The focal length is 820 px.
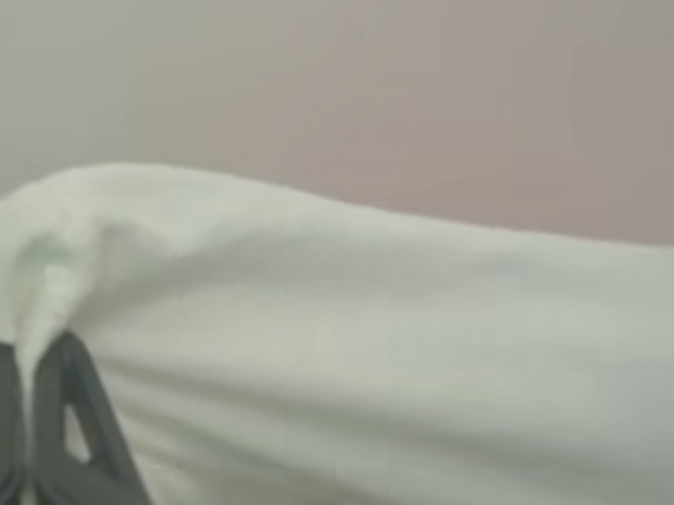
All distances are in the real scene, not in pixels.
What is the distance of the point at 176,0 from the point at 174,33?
1.6 cm

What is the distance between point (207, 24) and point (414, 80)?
0.353 ft

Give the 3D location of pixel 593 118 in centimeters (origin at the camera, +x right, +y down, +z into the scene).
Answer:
(12.2, -6.7, 46.9)

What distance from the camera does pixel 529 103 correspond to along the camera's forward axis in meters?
0.46

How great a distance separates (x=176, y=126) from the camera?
1.394 feet

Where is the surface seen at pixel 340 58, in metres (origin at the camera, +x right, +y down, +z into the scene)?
(0.000, -0.096, 0.427)

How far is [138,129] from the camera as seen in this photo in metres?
0.42

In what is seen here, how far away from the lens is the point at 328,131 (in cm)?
44.4

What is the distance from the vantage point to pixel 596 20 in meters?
0.45

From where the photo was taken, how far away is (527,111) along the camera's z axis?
18.12 inches

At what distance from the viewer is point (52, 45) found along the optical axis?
39.2 cm

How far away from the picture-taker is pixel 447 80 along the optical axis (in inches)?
17.47

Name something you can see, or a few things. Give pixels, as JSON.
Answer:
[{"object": "garment", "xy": [504, 423]}]
